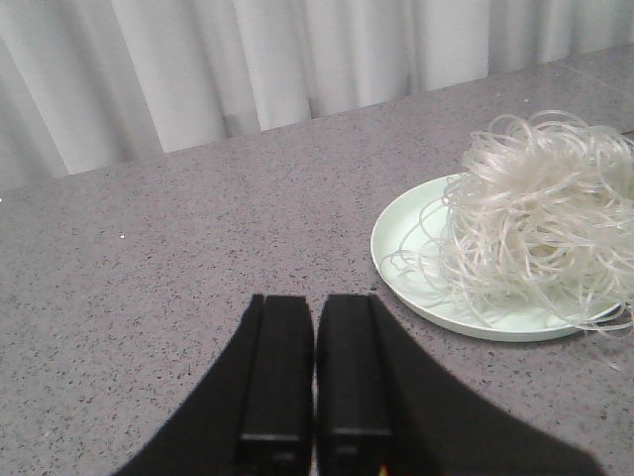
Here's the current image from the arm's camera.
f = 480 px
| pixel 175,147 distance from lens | 63.5 cm |
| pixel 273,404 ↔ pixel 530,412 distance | 23.6 cm |
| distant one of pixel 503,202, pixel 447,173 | Pixel 447,173 |
